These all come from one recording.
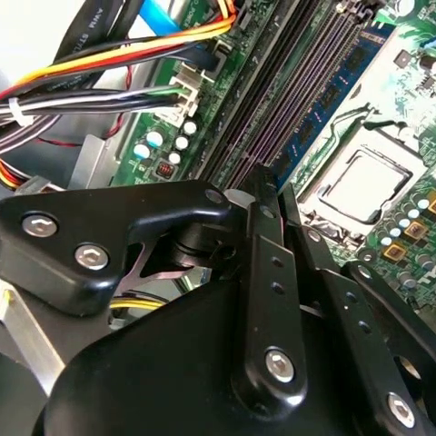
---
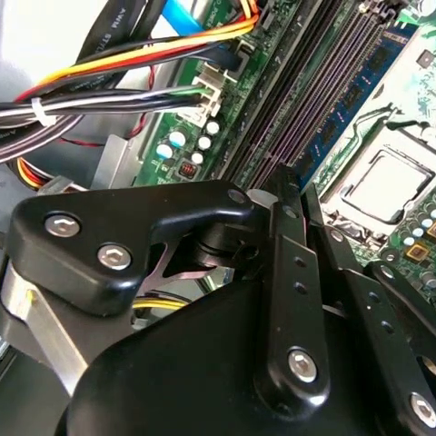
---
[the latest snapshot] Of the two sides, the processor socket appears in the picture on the right.
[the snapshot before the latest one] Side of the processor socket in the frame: right.
